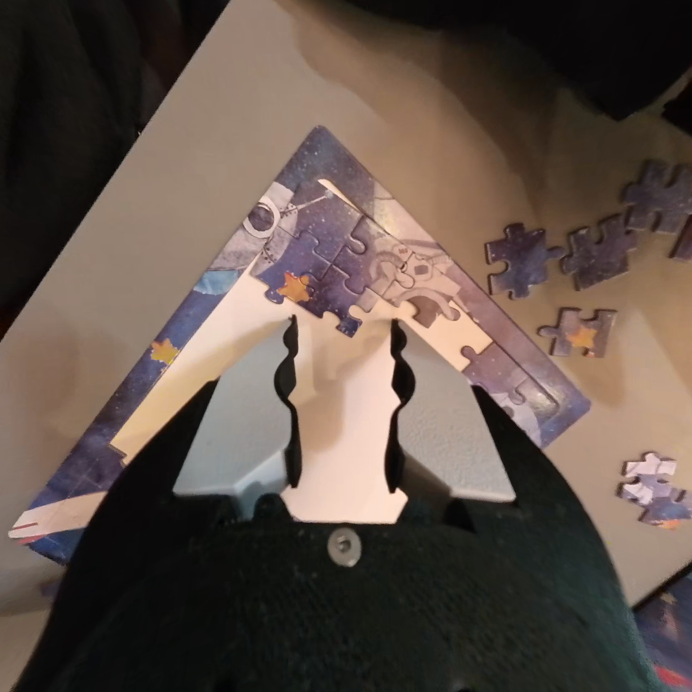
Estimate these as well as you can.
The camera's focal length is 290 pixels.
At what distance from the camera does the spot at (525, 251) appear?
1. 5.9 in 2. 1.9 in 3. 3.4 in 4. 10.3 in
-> 1. 5.9 in
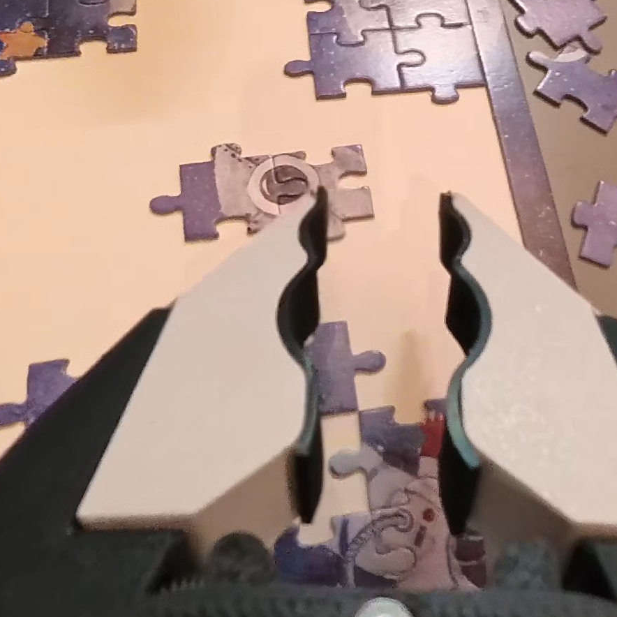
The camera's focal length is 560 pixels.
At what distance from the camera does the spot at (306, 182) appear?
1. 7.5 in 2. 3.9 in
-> 1. 7.5 in
